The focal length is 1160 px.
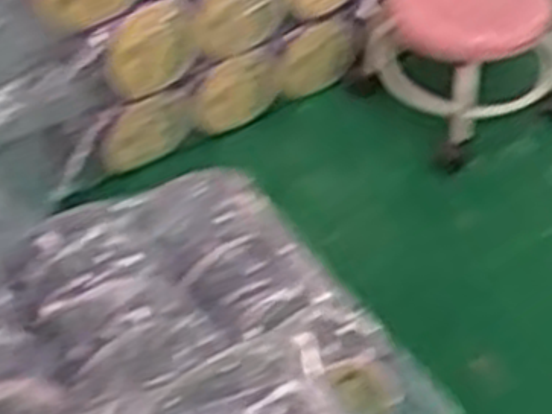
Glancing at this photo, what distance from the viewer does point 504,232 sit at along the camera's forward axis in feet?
5.895

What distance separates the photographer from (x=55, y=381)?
125.3 centimetres

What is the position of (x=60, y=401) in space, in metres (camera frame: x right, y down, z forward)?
(-0.213, 0.192, 1.224)

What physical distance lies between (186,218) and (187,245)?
35 mm

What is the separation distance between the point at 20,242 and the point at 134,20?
427 millimetres

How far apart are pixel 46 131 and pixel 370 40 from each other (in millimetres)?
542

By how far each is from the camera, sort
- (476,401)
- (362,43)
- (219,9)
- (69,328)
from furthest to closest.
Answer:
(362,43), (219,9), (476,401), (69,328)

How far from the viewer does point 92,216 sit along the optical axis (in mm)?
1419

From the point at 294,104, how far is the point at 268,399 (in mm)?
973

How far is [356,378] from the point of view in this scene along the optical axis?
1259 millimetres

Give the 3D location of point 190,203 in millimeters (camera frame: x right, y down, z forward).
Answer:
(-102, -6, 1434)

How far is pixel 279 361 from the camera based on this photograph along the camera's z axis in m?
1.029

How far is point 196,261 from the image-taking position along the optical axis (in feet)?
4.547

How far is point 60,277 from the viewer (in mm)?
1349

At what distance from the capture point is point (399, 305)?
168.4 cm

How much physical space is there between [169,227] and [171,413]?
16.91 inches

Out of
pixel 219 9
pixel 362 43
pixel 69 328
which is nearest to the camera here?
pixel 69 328

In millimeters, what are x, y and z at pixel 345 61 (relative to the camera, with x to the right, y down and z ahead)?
(115, -241, 1923)

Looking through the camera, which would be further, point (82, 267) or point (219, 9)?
point (219, 9)

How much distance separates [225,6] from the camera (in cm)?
174.8

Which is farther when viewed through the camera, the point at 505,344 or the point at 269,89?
the point at 269,89

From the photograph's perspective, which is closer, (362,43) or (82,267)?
(82,267)

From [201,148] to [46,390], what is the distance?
2.412 feet
